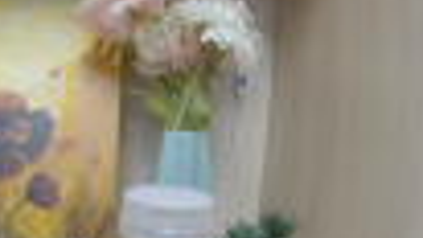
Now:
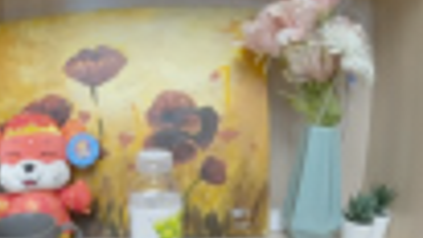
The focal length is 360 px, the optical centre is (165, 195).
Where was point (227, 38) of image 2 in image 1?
[77, 29]
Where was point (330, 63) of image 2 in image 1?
[192, 44]
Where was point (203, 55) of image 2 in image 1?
[45, 49]
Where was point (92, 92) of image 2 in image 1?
out of view
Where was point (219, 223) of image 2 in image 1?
out of view
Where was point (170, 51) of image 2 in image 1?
[9, 44]
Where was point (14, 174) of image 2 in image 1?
out of view
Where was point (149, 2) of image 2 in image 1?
out of view
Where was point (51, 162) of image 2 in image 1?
out of view
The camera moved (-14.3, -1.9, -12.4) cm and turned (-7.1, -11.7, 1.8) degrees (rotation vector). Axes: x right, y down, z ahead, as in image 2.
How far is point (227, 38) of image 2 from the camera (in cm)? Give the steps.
Match in image 1: (77, 29)
Lens distortion: too large to triangulate
Depth: about 56.2 cm
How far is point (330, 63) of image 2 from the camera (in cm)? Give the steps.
Match in image 1: (192, 44)
Lens distortion: too large to triangulate
Depth: about 46.7 cm
